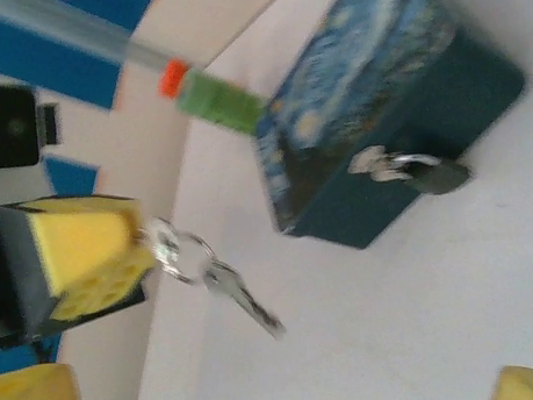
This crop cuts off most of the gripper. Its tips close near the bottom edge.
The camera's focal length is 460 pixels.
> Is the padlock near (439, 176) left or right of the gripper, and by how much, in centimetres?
Right 9.6 centimetres
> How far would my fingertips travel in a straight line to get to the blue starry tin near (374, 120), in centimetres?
Roughly 20.0 centimetres
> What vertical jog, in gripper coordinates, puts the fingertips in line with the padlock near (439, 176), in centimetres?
Down 2.8 centimetres
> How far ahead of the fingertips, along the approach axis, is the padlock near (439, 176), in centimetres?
Roughly 19.7 centimetres
